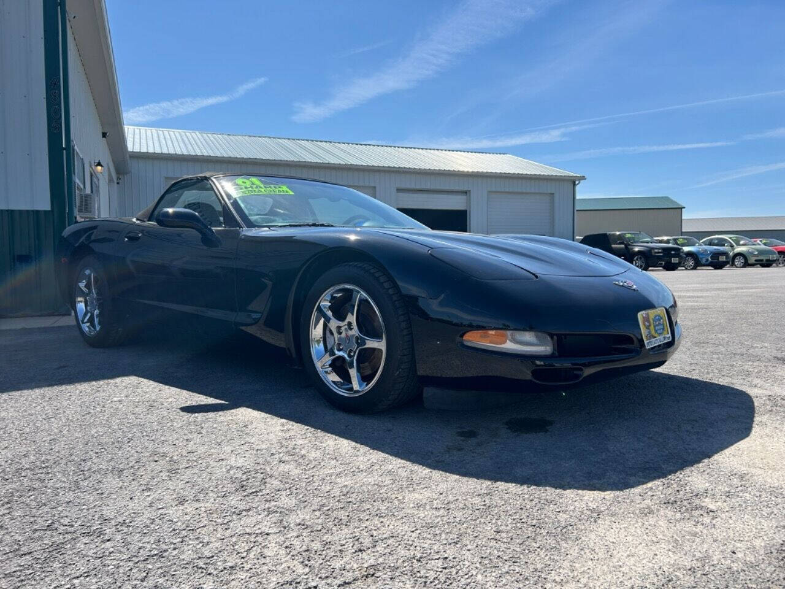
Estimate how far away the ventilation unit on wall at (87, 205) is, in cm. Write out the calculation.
Edge pixels: (86, 192), (86, 218)
Physical size ≈ 32.8 cm
Size in pixels = 218 - 192 = 26 px
Focal length ≈ 590 px
Depth = focal length * physical size / size in pixels = 590 * 32.8 / 26 = 744.3 cm
